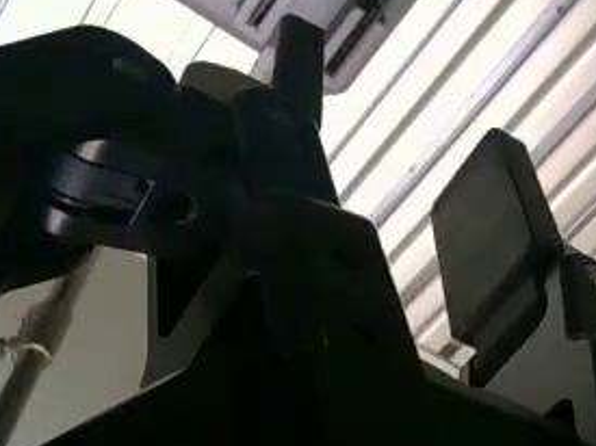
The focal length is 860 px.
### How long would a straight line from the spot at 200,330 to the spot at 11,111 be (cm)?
Looks like 3 cm.

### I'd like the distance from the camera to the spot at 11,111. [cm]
9 cm, roughly.

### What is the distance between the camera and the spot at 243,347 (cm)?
About 8 cm from the camera.

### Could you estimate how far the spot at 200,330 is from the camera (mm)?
Depth: 96 mm.

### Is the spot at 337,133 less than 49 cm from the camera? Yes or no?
Yes.

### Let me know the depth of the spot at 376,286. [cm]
Maybe 9 cm.

